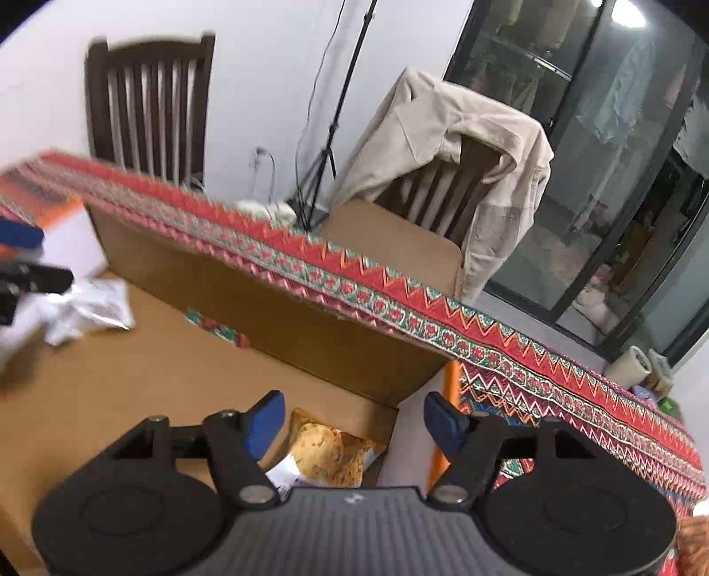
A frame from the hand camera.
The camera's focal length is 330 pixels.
- distance from camera to the point at column 610, row 339 in meters?
- 1.684 m
- The point at column 242, row 162 nearer to the lens than the point at column 273, row 348?
- No
- What's the depth to the point at column 476, row 349 in meters?
- 0.308 m
- What's the camera-distance offset of the point at column 554, row 264 beyond the point at column 178, row 414 in meters?
- 1.525 m
- Camera distance of the point at column 415, row 208 in meters?
- 0.945 m
- Distance between the point at column 476, row 349 and the point at column 178, row 414 please
I need it in meters.
- 0.265 m
